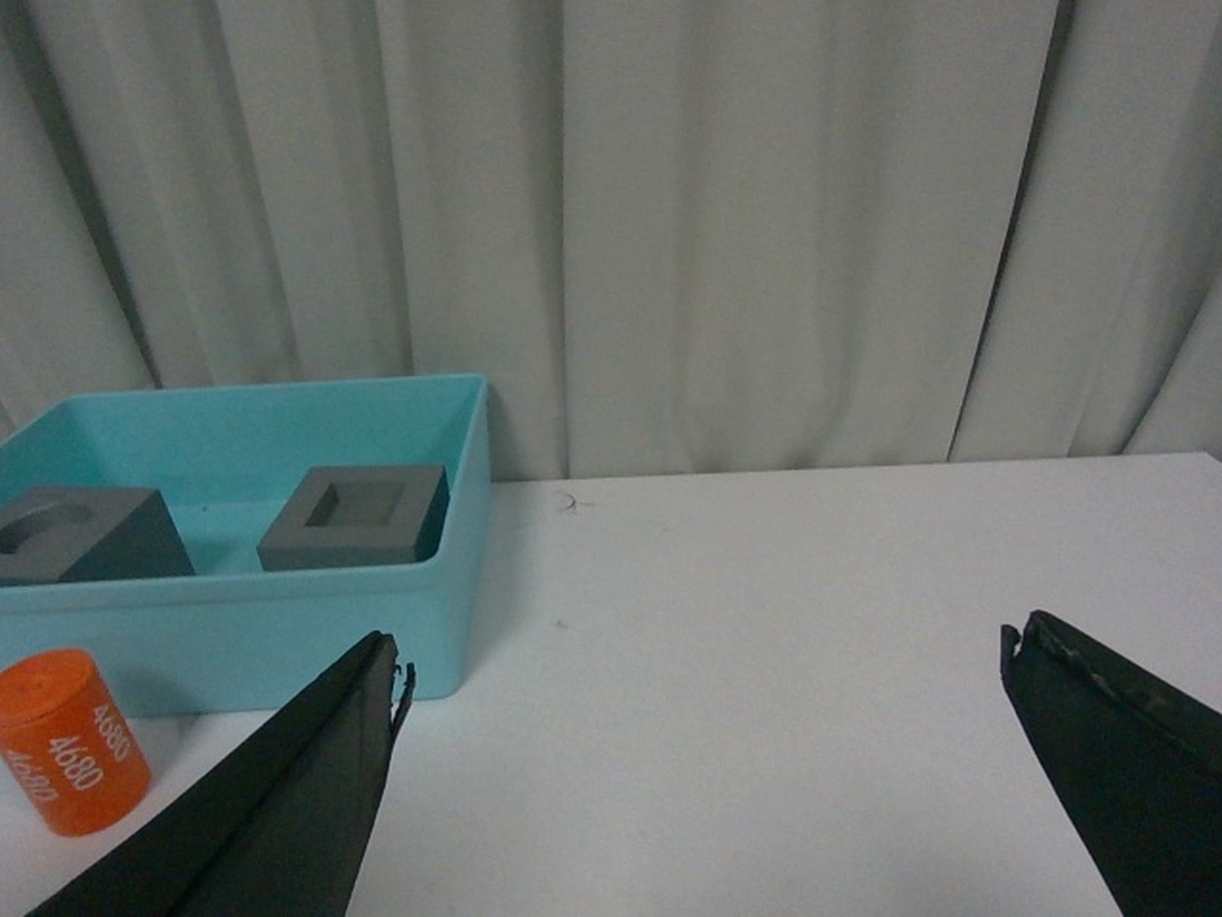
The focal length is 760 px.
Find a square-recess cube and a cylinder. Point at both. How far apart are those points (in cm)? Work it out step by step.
Square-recess cube: pixel (62, 533), depth ~ 46.0 cm
Cylinder: pixel (69, 749), depth ~ 34.1 cm
Difference across the image ~ 12.6 cm
Depth difference = 46.0 - 34.1 = 11.9 cm
Straight-line distance = sqrt(difference across the image**2 + depth difference**2) = sqrt(12.6**2 + 11.9**2) = 17.3 cm
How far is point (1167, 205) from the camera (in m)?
0.525
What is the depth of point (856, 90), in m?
0.488
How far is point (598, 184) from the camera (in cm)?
49.4
